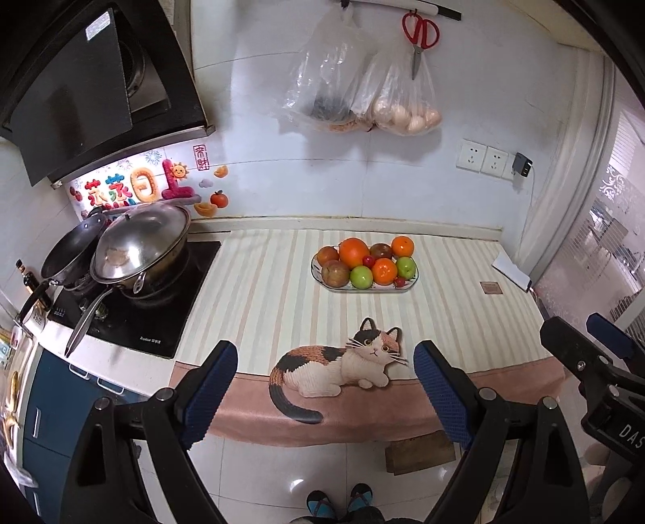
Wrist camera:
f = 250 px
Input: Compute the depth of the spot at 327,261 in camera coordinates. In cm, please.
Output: approx. 58.1 cm
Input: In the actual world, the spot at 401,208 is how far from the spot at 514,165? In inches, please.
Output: approx. 16.3 in
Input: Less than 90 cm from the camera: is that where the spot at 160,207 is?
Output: yes
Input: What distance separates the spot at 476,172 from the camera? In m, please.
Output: approx. 0.599 m
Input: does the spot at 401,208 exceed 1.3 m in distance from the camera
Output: no
